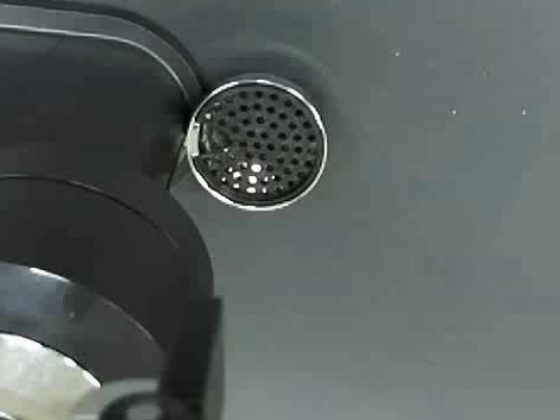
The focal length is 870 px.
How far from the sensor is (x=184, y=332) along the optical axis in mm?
142

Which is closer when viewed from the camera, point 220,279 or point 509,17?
point 509,17

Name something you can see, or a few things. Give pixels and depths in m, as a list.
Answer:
- round drip tray [259,143]: 0.555 m
- coffee machine [33,99]: 0.469 m

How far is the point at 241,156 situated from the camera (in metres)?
0.558

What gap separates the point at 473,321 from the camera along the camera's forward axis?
0.633 meters

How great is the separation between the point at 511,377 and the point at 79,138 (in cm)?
38.4

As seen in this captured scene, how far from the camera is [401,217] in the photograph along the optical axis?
23.48 inches

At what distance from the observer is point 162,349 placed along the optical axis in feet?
1.022

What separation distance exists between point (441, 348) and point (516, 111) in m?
0.190

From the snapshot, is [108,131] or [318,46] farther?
[318,46]

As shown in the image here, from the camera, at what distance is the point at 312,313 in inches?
24.96

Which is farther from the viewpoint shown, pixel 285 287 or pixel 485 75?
pixel 285 287

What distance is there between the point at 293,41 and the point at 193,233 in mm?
208

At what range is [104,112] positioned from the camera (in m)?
0.488

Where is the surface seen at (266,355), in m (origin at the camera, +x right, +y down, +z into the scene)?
(-0.010, 0.109, 0.653)

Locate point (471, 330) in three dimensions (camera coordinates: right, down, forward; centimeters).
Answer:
(14.1, 8.9, 63.6)

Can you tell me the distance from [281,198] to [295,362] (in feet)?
0.490

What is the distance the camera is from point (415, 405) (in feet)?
2.200
